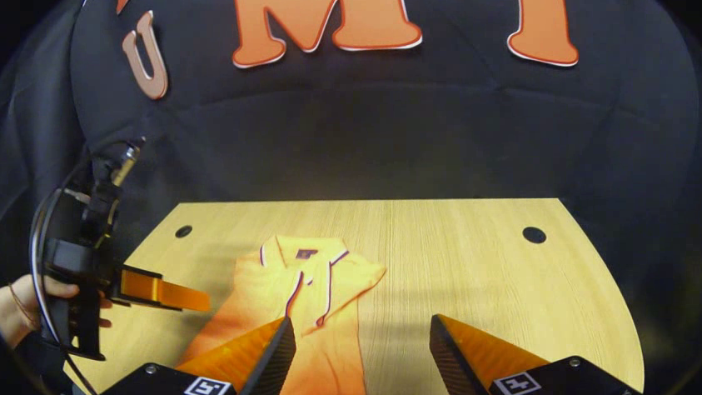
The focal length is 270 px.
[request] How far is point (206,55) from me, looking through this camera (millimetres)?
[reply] approx. 428 millimetres
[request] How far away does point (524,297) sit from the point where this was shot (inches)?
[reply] approx. 13.4 inches
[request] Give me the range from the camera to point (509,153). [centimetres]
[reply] approx. 49.2 centimetres
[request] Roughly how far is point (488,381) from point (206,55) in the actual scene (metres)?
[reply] approx. 0.662 metres
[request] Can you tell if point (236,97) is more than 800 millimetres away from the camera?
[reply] no
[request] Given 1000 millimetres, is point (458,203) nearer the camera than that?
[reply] yes
